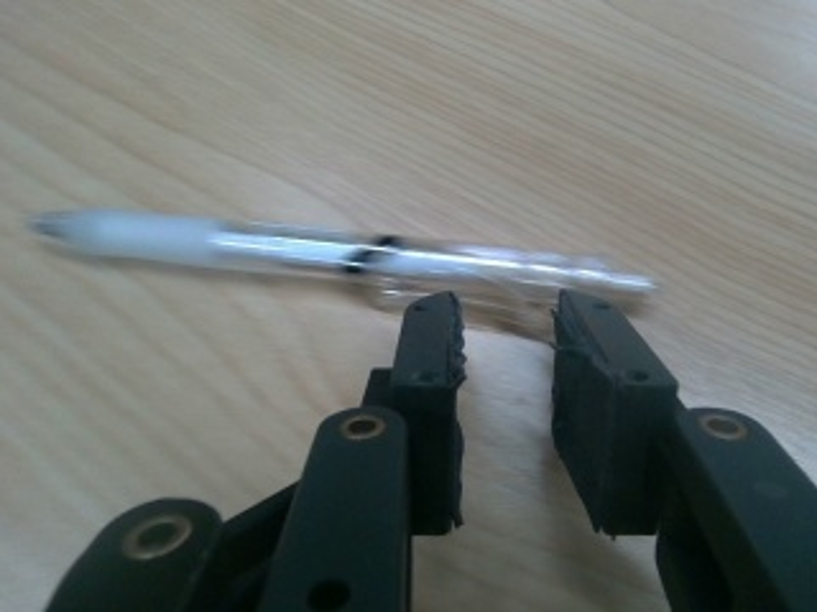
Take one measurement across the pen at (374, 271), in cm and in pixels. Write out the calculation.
Real span ~ 14.2 cm
Edges: (40, 234), (636, 300)
Apparent span = sqrt((636 - 40)**2 + (300 - 234)**2) = 600 px
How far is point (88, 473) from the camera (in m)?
0.117
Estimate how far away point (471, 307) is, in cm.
12.2
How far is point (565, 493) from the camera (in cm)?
10.6
